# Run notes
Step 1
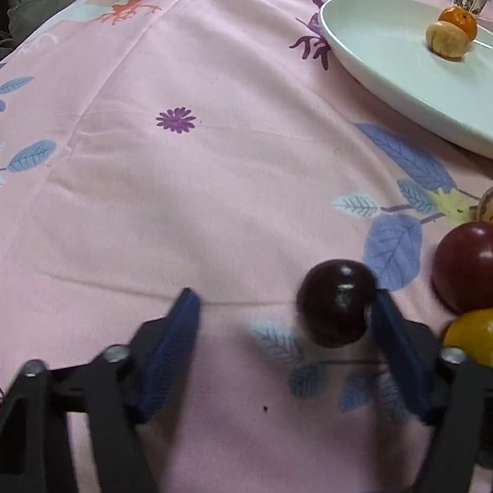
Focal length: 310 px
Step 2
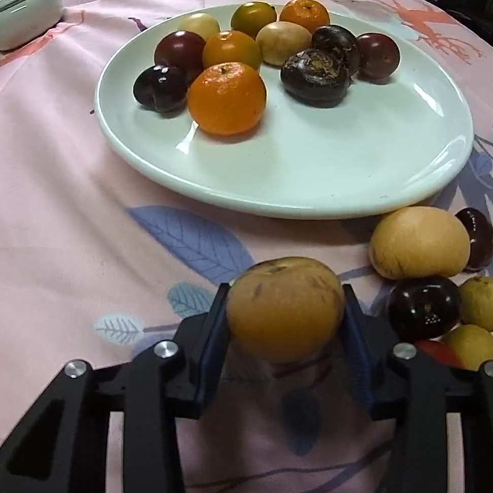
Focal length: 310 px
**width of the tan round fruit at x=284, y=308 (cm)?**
~3.9cm

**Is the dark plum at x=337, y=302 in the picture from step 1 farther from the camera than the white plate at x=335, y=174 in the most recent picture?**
no

